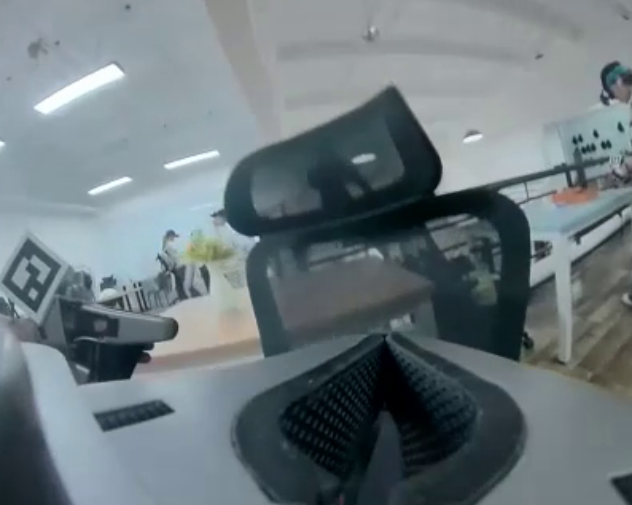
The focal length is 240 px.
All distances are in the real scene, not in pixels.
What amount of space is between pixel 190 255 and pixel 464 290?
0.989 meters

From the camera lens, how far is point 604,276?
1.131 m

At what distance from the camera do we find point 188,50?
2630mm

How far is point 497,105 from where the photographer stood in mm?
4719

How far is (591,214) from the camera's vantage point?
0.696 m

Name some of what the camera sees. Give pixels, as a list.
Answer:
- black strap [357,501]

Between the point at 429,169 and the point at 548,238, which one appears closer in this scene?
the point at 429,169

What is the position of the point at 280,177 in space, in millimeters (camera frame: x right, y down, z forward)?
(-62, -124, 401)

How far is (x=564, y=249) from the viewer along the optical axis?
71.8 cm

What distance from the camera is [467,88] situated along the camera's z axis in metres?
4.508

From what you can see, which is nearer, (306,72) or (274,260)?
(274,260)

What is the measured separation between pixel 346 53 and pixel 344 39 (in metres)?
0.345

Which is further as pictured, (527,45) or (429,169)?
(527,45)

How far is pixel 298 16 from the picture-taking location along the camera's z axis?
239.5 centimetres

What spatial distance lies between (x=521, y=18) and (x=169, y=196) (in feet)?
26.419

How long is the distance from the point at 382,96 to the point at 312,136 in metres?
0.146

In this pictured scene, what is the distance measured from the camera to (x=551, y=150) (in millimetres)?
4005

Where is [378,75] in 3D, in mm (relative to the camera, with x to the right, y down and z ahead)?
(1108, -3645, 4048)
